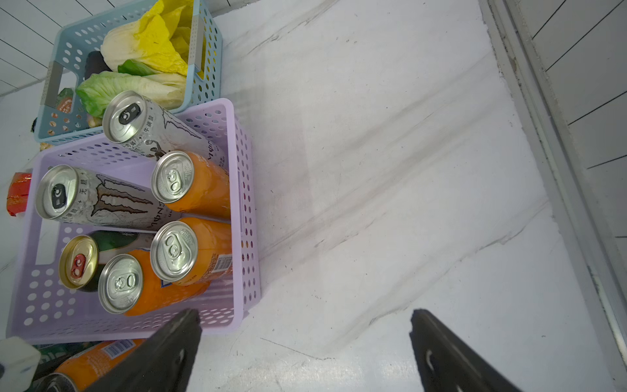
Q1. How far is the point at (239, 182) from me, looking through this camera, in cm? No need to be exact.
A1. 26 centimeters.

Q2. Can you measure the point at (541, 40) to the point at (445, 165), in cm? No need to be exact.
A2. ~23 centimeters

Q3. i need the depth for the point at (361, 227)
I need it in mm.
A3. That's 290 millimeters.

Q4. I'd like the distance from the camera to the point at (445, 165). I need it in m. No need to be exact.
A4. Roughly 0.28 meters.

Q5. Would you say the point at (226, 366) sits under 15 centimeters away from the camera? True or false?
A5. False.

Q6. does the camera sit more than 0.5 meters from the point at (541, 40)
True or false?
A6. False.

